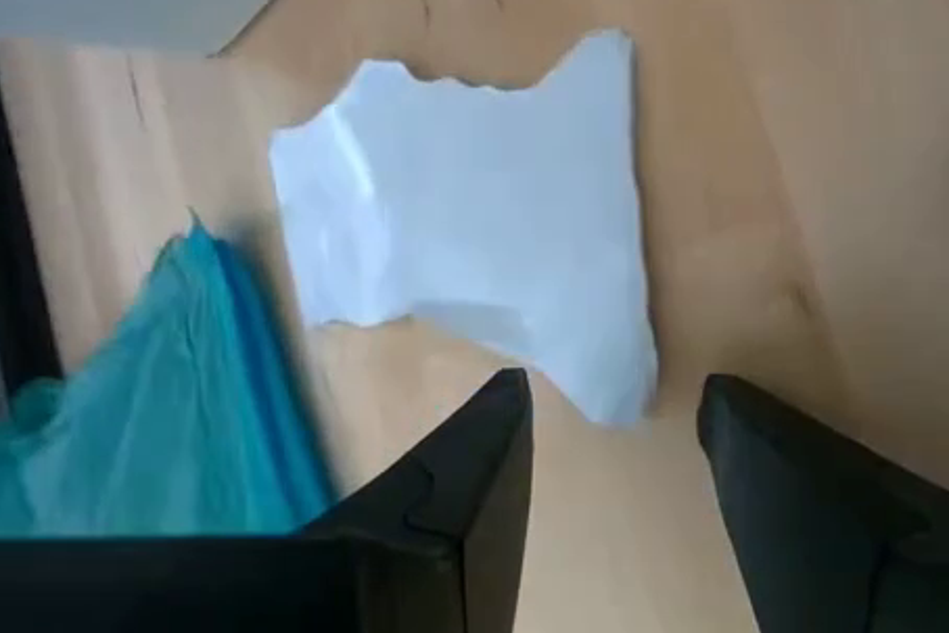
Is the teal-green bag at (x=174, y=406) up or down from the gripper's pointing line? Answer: down
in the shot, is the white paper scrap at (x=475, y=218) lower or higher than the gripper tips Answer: Higher
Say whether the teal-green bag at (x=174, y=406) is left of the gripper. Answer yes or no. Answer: Yes
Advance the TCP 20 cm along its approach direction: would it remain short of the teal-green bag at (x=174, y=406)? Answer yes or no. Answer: No
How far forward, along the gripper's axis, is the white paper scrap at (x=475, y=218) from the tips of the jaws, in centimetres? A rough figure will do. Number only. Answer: 3
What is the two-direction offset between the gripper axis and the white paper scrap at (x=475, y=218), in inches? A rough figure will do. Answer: left 1, up 1
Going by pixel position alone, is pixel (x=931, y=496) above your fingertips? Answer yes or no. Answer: No
